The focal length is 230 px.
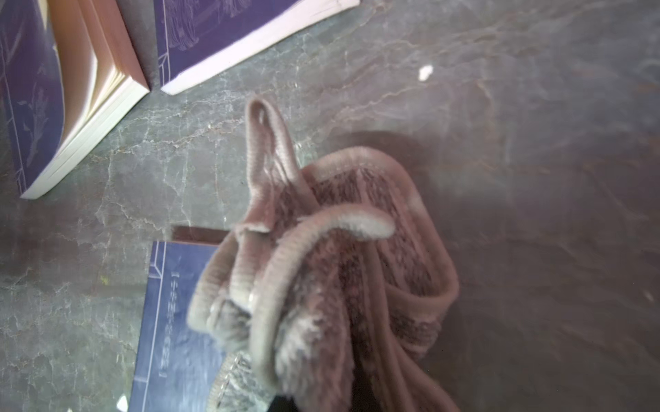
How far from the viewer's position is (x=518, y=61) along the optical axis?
100 mm

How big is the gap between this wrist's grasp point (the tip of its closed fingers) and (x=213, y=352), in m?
0.063

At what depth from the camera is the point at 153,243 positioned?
133 millimetres

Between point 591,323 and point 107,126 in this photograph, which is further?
point 107,126

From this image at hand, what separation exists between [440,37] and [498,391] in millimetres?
145

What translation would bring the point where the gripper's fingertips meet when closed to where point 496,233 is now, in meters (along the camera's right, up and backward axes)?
(0.070, 0.039, 0.000)

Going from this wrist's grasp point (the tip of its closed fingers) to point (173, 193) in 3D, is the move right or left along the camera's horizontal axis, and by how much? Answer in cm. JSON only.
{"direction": "left", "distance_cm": 9.8}

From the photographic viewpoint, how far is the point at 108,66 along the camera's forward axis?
0.143m

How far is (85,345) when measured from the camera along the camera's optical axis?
15.4 centimetres

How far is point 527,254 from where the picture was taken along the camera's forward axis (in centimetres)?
9.2

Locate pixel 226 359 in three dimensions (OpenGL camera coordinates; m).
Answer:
(-0.044, -0.065, -0.103)

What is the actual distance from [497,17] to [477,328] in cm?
12.7

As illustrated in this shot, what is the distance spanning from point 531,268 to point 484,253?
0.017 metres

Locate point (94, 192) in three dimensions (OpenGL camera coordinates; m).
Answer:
(-0.169, 0.007, -0.169)

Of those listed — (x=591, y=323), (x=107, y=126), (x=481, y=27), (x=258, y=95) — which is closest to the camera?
(x=591, y=323)

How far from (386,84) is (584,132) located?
82 millimetres

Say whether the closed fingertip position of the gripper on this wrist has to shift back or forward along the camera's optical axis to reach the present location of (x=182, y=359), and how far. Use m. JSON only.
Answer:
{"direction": "forward", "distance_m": 0.026}

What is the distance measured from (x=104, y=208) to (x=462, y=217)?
22.6 cm

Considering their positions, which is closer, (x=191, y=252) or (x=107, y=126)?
(x=191, y=252)

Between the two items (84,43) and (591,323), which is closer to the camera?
(591,323)

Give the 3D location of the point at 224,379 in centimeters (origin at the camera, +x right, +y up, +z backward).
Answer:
(-4.4, -7.2, -10.2)

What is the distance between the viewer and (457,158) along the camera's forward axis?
103mm

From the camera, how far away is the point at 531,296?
0.090 meters

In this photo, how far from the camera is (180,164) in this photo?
0.149 m

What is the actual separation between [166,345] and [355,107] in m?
0.155

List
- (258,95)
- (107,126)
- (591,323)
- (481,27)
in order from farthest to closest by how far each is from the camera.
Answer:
(107,126) → (258,95) → (481,27) → (591,323)

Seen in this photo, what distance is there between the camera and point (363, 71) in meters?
0.120
